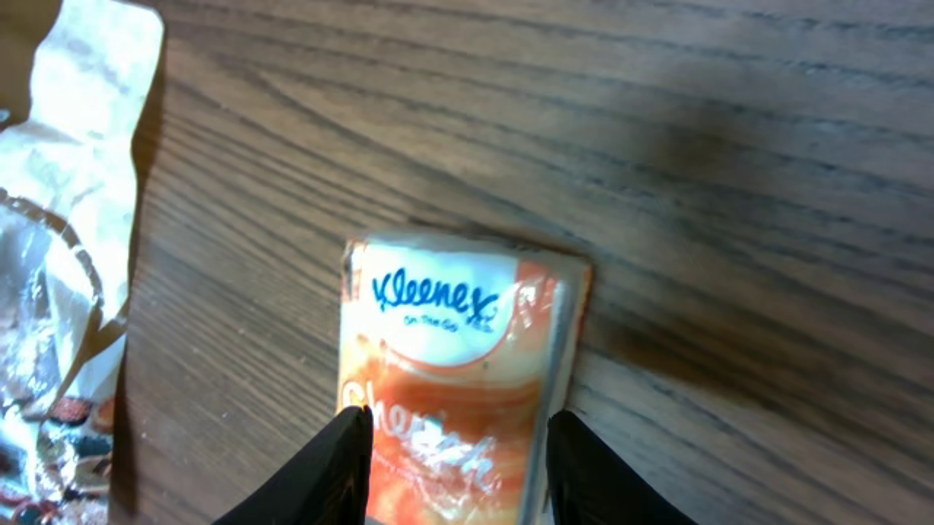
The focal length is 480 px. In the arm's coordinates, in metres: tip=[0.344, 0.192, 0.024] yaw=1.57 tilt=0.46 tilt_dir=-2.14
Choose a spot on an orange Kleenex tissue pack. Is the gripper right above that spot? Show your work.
Orange Kleenex tissue pack: pixel (461, 305)
Going straight down, the gripper lands at: (468, 426)
Offset right in the image ≈ -0.002 m
Offset up in the image ≈ 0.025 m
Image right, in the arm's axes = (cos(yaw), sin(yaw)) = (cos(1.57), sin(1.57)) = (0.001, 1.000)
Image up, in the arm's axes = (-sin(yaw), cos(yaw)) = (-1.000, 0.001)
Move = offset right · image right + offset up · image up = -0.002 · (0.001, 1.000) + 0.025 · (-1.000, 0.001) = (-0.025, -0.002) m
New position = tip + move = (0.344, 0.192) + (-0.025, -0.002) = (0.319, 0.190) m
Distance to move = √((-0.025)² + (-0.002)²) = 0.025 m
Lined up (within 0.02 m)? 0.025 ≥ 0.02, so no
